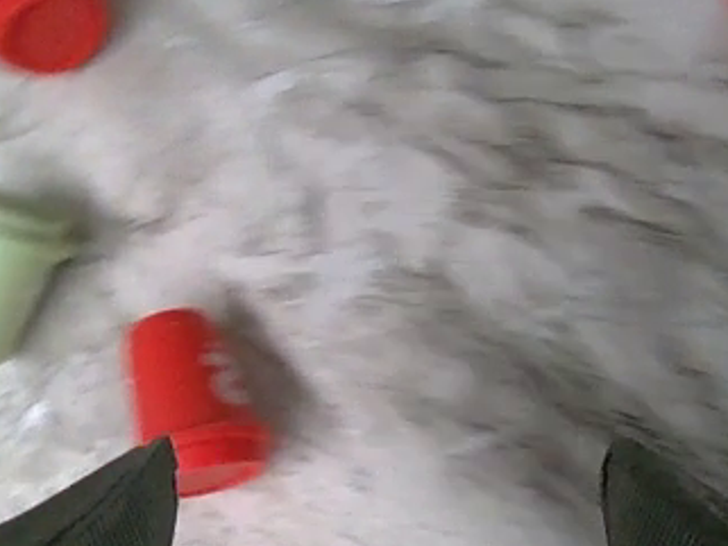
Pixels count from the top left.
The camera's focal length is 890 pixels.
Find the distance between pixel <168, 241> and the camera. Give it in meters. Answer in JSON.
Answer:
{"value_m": 0.256}
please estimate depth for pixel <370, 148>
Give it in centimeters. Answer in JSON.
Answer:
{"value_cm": 25.0}
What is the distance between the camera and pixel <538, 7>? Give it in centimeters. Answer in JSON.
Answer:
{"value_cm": 24.9}
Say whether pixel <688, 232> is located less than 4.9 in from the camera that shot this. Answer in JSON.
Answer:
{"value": false}
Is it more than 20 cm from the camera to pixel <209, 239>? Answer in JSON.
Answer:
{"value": true}
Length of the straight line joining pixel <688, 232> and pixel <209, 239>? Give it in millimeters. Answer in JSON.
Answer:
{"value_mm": 129}
